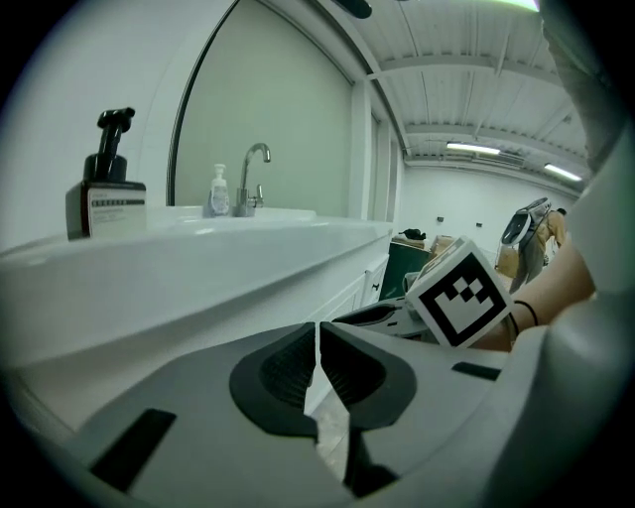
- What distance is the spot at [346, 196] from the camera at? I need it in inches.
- about 61.6in
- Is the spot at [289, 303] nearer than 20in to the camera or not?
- yes
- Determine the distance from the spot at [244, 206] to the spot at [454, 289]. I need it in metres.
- about 0.571m
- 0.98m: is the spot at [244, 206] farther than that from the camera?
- no
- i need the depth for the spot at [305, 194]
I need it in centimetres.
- about 104.8cm
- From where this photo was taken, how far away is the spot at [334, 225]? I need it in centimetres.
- about 18.9cm
